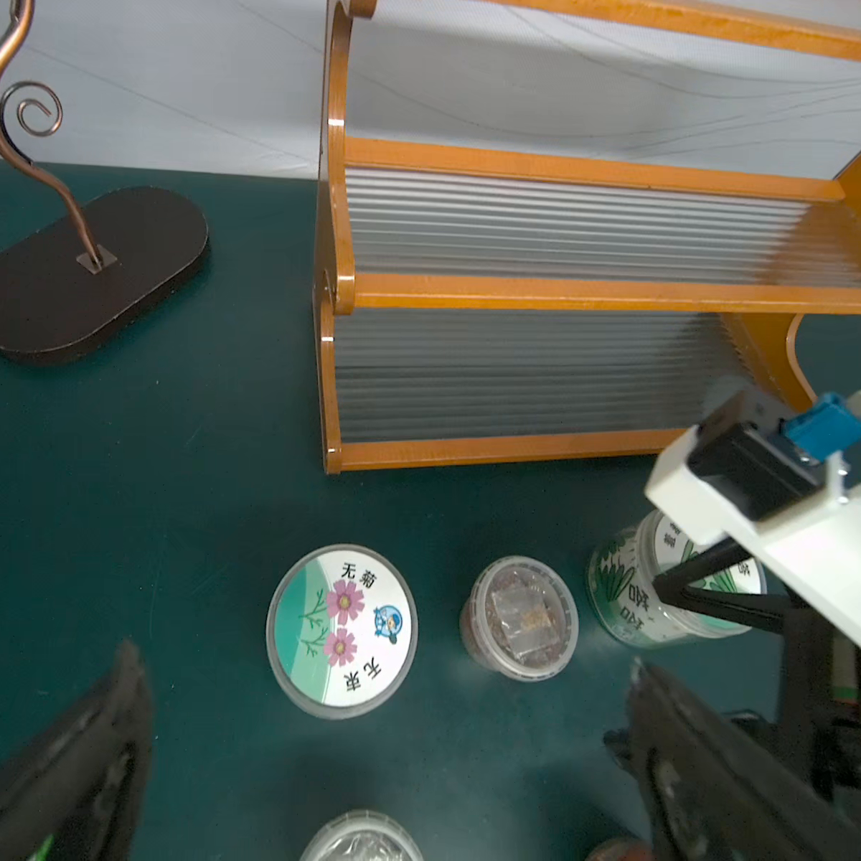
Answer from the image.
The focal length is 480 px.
The container located at [521, 626] is located 23.9 cm from the end effector's fingertips.
In this image, the scrolled metal stand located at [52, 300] sits on the gripper's left.
The scrolled metal stand lies at roughly 40.9 cm from the camera.
